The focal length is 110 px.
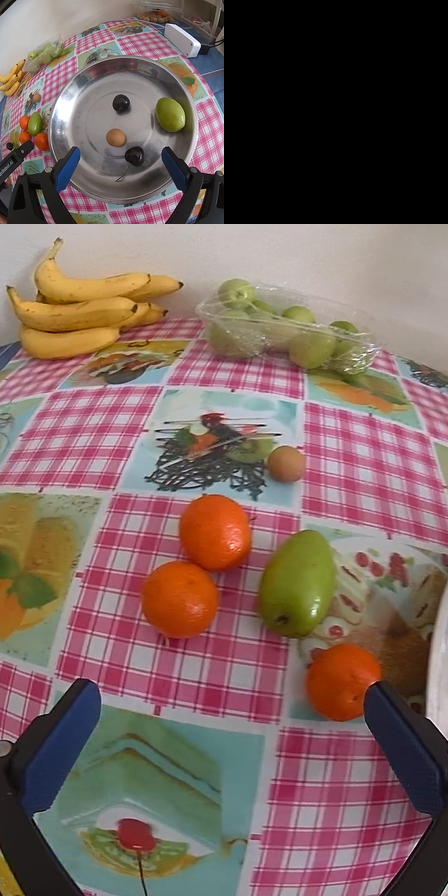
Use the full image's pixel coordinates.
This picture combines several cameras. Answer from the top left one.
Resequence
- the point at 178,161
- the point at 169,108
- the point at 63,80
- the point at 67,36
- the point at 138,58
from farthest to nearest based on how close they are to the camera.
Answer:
the point at 67,36, the point at 63,80, the point at 138,58, the point at 169,108, the point at 178,161

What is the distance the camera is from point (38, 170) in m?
0.175

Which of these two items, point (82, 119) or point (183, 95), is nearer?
point (183, 95)

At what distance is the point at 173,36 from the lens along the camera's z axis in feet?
0.614

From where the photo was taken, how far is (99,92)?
19.7 centimetres

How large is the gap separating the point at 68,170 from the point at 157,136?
0.415ft

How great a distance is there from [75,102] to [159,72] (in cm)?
16.3

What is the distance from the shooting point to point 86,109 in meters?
0.192

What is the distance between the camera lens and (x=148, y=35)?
23.5cm

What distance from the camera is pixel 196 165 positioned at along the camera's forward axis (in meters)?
0.107

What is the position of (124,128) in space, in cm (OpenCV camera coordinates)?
(2.0, 2.5, 16.2)

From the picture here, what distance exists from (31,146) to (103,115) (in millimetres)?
144

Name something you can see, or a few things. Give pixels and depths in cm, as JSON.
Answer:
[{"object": "dark cherry", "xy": [121, 103], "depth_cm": 15.6}, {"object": "green fruit", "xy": [170, 114], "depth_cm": 11.8}, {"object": "steel tray", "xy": [63, 96], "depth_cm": 18.4}, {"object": "white box", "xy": [182, 40], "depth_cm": 16.6}, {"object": "small brown fruit", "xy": [115, 137], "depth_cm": 14.0}, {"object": "stemmed cherry", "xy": [135, 156], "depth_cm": 12.5}]

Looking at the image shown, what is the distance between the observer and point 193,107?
112 millimetres

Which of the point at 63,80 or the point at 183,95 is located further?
the point at 63,80

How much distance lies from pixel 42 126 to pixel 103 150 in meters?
0.164

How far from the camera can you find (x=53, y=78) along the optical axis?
26.4 centimetres

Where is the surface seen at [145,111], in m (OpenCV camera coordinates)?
(0.054, 0.000, 0.162)
